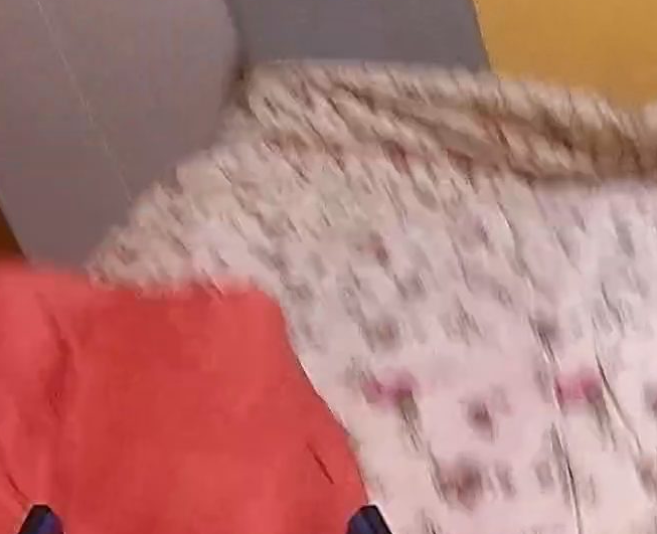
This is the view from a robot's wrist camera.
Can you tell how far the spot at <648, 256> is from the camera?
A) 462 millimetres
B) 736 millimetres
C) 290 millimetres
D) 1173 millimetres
A
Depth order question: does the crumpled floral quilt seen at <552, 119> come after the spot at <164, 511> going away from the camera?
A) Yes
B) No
A
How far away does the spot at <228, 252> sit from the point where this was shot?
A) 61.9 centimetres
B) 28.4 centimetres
A
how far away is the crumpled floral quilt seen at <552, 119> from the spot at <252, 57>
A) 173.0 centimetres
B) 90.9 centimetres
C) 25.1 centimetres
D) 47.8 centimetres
D
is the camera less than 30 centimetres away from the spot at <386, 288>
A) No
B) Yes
A
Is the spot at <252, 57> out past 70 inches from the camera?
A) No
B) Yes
A
